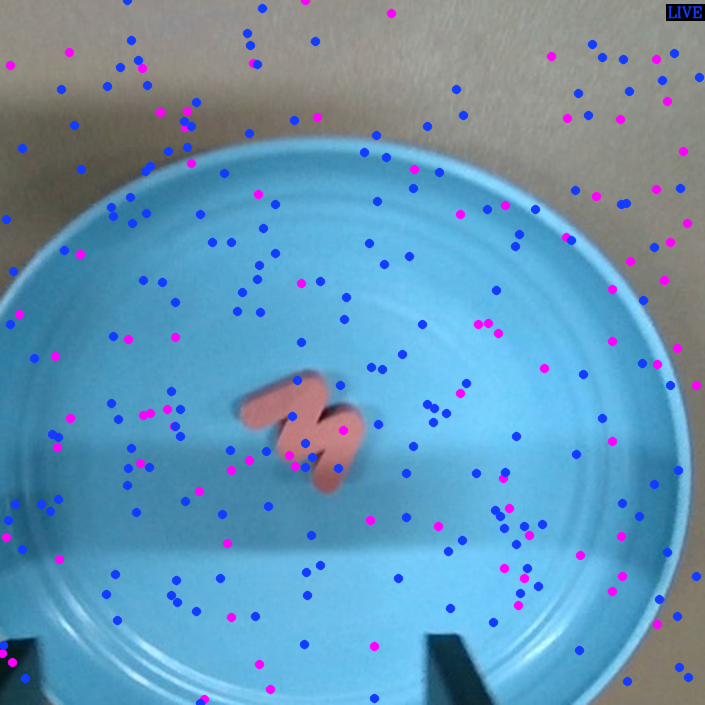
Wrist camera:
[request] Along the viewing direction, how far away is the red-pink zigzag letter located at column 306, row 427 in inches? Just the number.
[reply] 8.3
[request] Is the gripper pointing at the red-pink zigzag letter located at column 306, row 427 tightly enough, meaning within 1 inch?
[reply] nope
